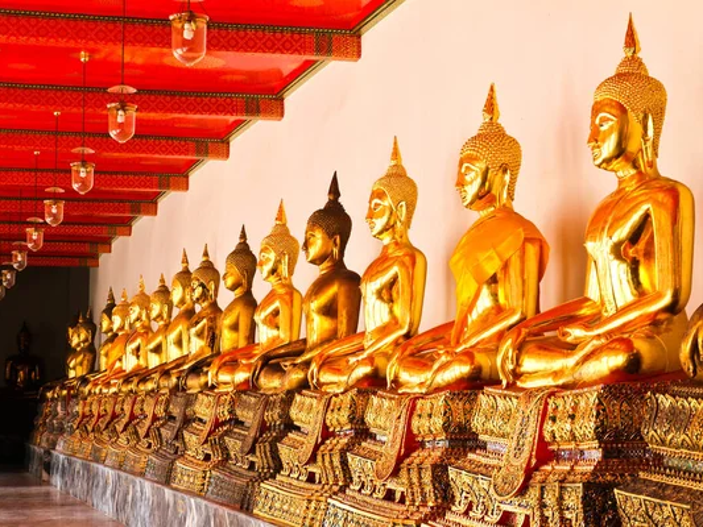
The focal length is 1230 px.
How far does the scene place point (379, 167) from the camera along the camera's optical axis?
7.05m

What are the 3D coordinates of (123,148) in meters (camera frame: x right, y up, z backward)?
(-1.98, 1.00, -10.66)

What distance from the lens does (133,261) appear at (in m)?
14.9

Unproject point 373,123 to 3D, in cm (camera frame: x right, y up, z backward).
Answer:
(13, 82, -720)

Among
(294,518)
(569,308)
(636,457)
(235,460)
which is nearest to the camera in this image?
(636,457)

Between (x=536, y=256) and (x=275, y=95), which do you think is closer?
(x=536, y=256)

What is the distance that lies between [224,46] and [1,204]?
741 cm

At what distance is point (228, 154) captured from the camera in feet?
34.9

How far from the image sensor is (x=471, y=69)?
5.92 metres

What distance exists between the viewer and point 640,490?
3.19 metres

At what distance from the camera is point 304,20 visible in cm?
732

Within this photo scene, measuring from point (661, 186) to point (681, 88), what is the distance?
0.65m

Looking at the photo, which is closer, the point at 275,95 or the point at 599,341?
the point at 599,341

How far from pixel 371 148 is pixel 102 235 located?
28.8 ft

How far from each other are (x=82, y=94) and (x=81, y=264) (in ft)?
29.8

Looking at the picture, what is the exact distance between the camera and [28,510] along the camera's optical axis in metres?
9.66

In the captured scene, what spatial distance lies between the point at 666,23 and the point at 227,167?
6.70 m

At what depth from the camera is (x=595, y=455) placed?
11.2 feet

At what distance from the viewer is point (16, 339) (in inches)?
764

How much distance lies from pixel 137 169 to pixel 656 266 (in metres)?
8.91

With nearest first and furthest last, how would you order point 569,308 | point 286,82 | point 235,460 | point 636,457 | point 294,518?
point 636,457 → point 569,308 → point 294,518 → point 235,460 → point 286,82

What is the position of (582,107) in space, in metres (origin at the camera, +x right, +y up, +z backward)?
(0.93, 0.63, -4.95)

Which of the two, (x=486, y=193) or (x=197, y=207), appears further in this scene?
(x=197, y=207)
